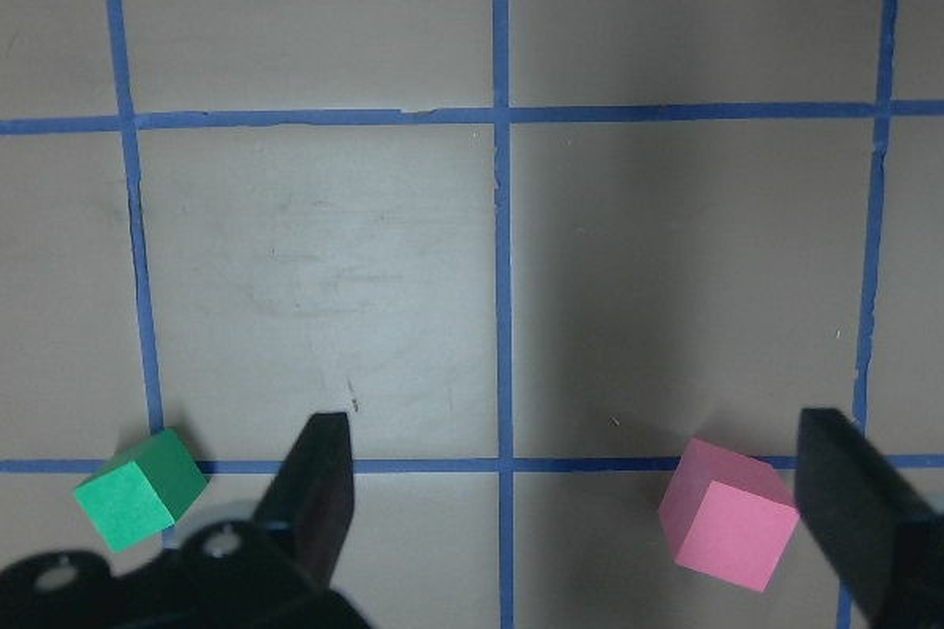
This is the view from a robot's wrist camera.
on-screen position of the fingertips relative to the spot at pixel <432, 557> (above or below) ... above
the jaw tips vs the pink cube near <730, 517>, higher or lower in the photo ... higher
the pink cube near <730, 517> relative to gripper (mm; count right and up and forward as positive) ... (109, -178, 253)
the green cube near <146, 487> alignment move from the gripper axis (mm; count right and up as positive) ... (-246, -167)
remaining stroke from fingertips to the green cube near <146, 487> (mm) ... 260
